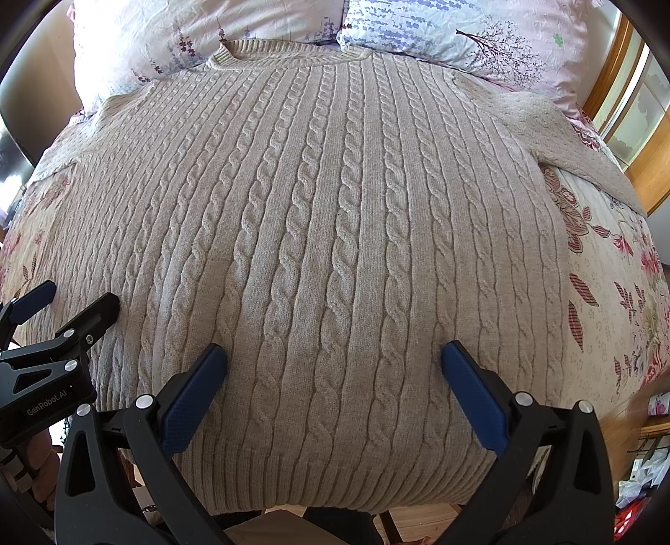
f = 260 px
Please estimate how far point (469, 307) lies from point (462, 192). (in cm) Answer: 7.6
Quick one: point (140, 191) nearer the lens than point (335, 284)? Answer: No.
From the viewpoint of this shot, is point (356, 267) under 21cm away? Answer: Yes.
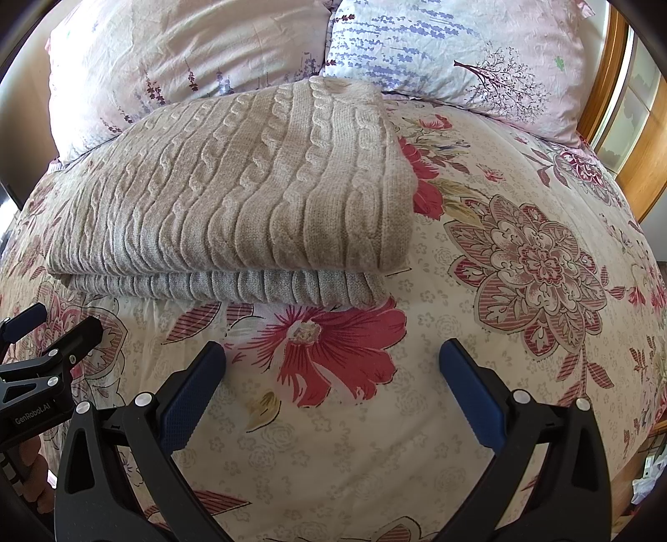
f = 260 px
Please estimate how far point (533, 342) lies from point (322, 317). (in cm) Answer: 11.6
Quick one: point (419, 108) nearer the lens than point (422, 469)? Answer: No.
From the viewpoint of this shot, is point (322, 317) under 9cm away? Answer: No.
